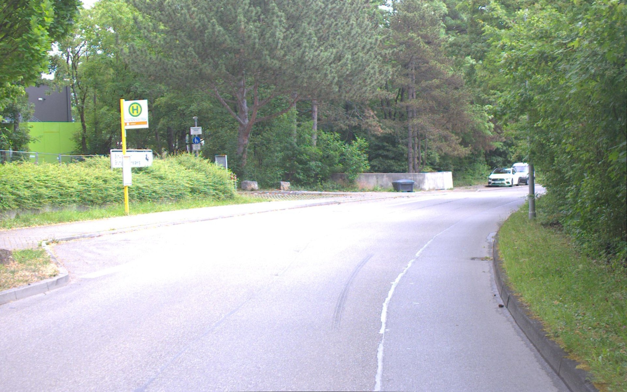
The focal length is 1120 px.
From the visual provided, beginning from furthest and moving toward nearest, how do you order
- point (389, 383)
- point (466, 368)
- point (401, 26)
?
1. point (401, 26)
2. point (466, 368)
3. point (389, 383)

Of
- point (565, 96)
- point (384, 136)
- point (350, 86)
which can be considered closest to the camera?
point (565, 96)

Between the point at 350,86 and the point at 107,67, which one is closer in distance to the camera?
the point at 350,86

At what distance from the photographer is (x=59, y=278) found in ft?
47.1

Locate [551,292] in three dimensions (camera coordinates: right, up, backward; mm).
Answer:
(2548, -1063, -11873)

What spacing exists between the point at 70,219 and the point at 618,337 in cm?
2143

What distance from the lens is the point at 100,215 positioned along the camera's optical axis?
3067 centimetres

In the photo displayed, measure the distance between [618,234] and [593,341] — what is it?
22.2ft

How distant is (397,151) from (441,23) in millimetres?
9439

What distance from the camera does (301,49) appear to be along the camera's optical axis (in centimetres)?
5406

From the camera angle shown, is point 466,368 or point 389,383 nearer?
point 389,383

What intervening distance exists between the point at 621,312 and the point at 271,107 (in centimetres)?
5674

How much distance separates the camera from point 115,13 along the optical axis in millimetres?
71375

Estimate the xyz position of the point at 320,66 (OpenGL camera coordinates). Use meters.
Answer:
(0.45, 5.98, -53.90)

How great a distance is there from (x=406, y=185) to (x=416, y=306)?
162 ft

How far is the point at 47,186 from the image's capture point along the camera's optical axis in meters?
30.3

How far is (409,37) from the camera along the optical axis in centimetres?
6991

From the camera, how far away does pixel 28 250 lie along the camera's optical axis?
1874 centimetres

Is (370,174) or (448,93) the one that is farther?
(448,93)

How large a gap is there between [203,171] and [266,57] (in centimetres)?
1293

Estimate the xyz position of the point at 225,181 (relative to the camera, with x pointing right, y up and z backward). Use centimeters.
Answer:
(-334, 40, -4339)

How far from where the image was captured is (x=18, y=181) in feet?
96.1

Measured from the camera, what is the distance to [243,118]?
64.6 metres
